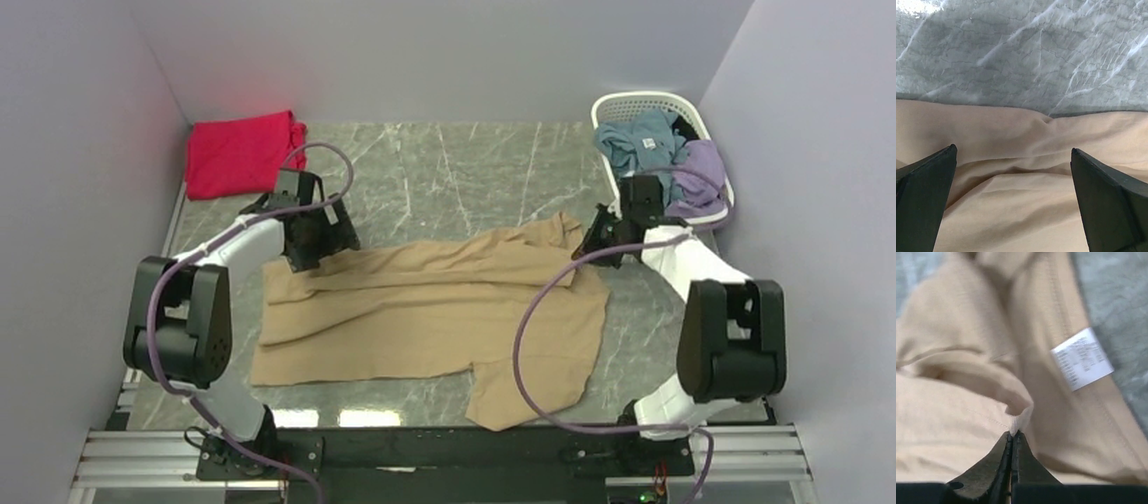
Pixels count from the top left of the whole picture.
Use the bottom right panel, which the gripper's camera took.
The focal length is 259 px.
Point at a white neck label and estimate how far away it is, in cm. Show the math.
Pixel: (1082, 358)
Edge pixels: (1070, 338), (1093, 381)
Size in pixels = sqrt((1093 - 1070)**2 + (381 - 338)**2) = 49 px
Actual size ~ 3.0 cm
Distance = focal length * actual size / size in pixels = 259 * 3.0 / 49 = 15.9 cm
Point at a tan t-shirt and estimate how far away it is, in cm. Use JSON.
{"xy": [958, 407], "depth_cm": 20.5}
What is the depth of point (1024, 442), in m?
0.125
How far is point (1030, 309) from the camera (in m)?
0.171
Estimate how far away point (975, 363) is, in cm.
18.7
